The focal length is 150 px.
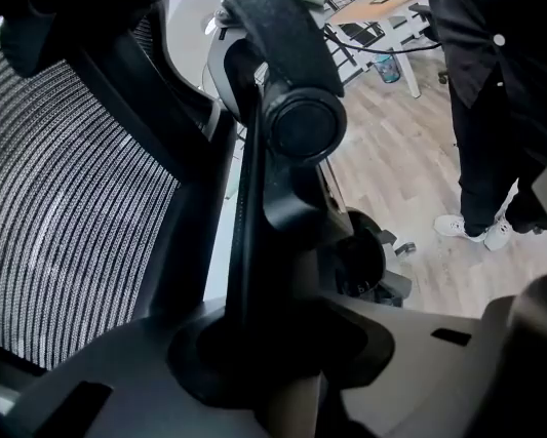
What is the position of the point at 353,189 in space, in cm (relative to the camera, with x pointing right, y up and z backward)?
(54.1, 20.2, -95.9)

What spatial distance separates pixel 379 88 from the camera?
3.113 feet

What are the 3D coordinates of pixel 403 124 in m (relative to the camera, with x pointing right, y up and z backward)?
(0.887, 0.650, -0.753)

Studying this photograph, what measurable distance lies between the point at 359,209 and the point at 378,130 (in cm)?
63.8

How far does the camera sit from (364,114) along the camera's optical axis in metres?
1.02

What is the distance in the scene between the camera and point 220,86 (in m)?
0.14

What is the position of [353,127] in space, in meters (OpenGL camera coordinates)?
(0.663, 0.768, -1.082)

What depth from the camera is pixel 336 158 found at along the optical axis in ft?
3.75

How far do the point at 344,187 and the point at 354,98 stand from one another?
97.7cm

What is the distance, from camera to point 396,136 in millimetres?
785

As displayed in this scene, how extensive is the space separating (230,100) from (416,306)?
979 mm

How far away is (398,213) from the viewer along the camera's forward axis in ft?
2.30

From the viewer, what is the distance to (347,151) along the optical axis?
3.526 feet

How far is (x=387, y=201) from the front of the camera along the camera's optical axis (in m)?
0.77

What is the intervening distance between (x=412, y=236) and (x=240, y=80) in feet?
3.04

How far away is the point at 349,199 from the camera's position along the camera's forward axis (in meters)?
0.96

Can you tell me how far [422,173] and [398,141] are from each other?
0.30 metres
